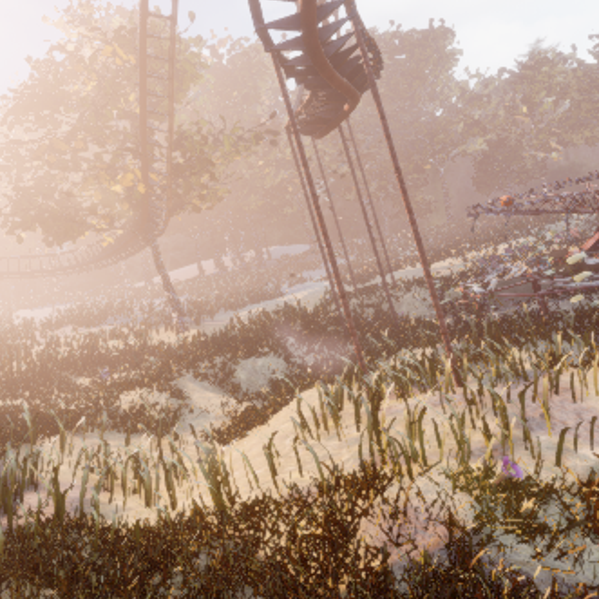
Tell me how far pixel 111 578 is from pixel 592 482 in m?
6.73

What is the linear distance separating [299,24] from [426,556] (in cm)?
1081

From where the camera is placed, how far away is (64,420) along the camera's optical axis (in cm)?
1509

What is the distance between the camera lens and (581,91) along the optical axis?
259ft

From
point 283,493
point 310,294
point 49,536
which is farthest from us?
point 310,294

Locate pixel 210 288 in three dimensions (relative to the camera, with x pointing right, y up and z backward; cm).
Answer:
(-982, 127, -6138)

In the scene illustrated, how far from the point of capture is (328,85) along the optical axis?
17221 mm

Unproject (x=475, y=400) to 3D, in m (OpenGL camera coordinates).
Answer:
(3.33, -1.96, -12.53)

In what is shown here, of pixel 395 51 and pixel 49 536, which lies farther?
pixel 395 51

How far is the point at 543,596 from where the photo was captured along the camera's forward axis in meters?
7.34

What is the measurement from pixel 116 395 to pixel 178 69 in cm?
2118

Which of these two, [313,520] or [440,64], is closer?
[313,520]

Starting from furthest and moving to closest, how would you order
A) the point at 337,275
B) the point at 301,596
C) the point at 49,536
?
the point at 337,275, the point at 49,536, the point at 301,596

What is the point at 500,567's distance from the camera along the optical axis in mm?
7420

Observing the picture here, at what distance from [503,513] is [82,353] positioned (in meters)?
23.0

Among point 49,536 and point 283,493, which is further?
point 283,493

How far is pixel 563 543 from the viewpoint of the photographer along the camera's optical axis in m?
8.36

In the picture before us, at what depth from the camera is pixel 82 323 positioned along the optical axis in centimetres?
3984

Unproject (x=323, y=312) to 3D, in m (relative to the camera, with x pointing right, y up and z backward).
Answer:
(0.86, -0.51, -27.74)

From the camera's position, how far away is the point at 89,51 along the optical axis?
111ft

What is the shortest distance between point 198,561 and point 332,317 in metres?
20.5

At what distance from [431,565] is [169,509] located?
18.4 ft

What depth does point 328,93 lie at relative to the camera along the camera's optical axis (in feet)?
62.0
